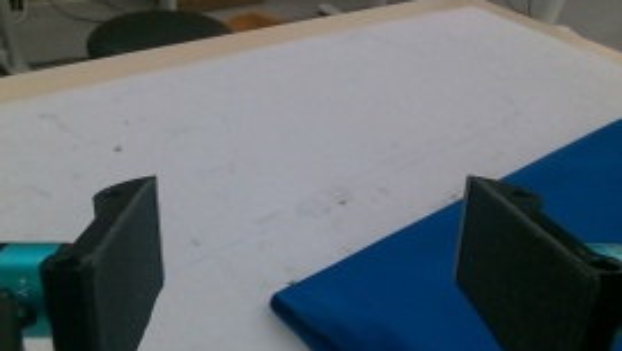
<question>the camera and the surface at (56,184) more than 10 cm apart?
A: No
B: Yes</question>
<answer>B</answer>
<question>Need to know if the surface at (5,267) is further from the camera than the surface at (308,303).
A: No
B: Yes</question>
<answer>A</answer>
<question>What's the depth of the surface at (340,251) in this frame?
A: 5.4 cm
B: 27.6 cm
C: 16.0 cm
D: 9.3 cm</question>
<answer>B</answer>
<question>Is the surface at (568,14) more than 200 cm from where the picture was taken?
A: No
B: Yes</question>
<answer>B</answer>
